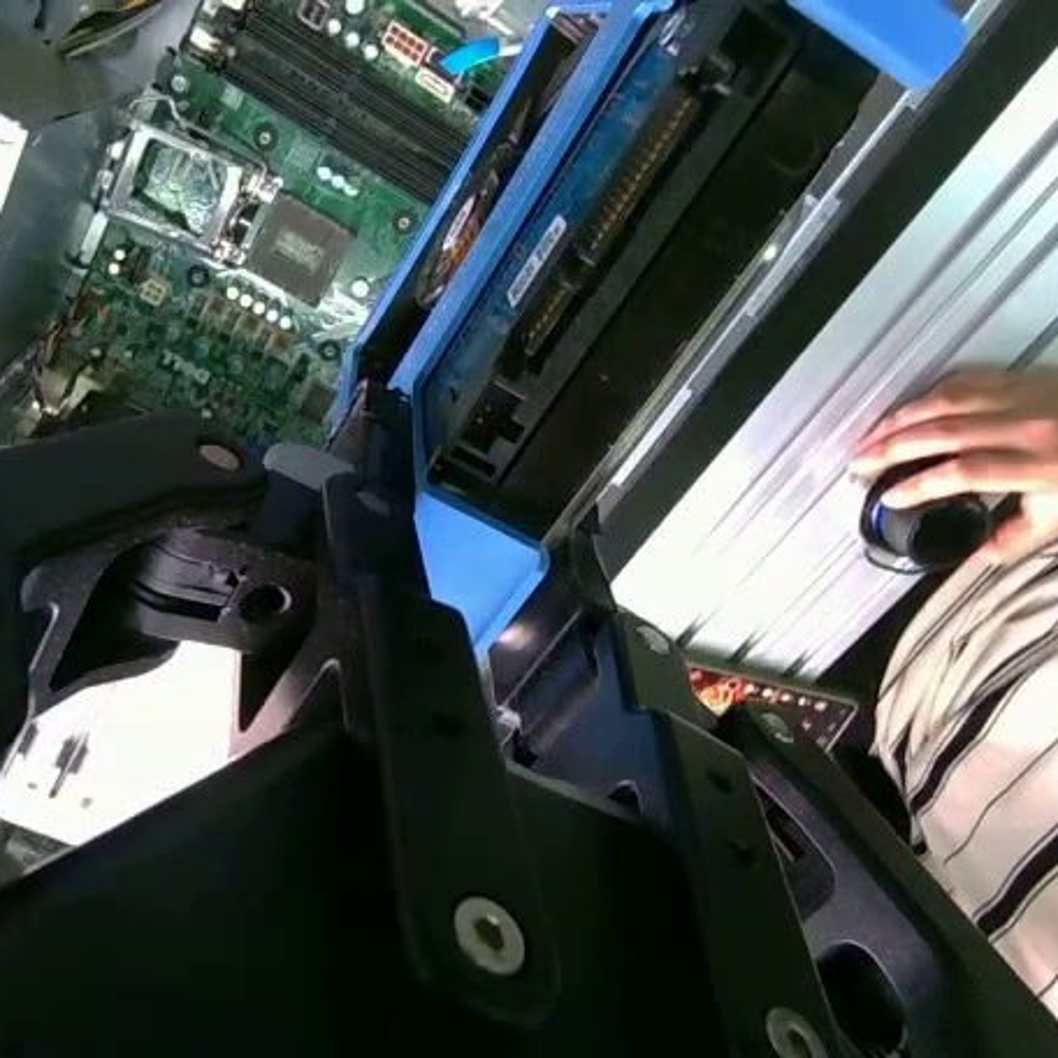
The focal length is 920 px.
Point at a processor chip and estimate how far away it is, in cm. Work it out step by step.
Pixel: (298, 254)
Endpoints: (261, 230), (335, 270)
Apparent size = √((335 - 261)² + (270 - 230)²) = 84 px
Real size ≈ 4.0 cm
Depth = focal length × real size / apparent size = 920 × 4.0 / 84 = 43.8 cm
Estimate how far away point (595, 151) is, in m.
0.13
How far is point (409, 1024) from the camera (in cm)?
6.1
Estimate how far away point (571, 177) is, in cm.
13.3
